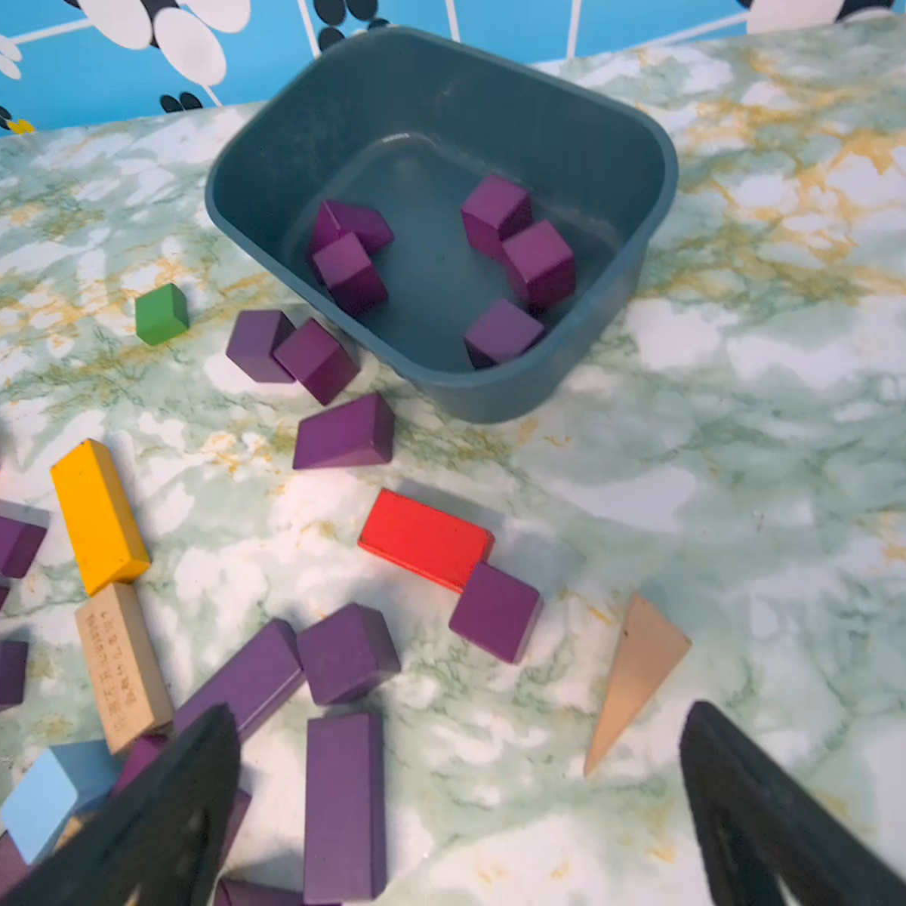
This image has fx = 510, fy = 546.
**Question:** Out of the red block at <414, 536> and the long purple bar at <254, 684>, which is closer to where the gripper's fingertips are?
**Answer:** the red block

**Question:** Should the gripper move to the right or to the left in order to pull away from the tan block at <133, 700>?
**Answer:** right

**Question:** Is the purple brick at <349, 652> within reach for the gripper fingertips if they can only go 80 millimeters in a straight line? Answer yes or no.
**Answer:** no

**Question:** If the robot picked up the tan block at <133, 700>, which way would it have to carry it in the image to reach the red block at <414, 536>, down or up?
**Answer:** up

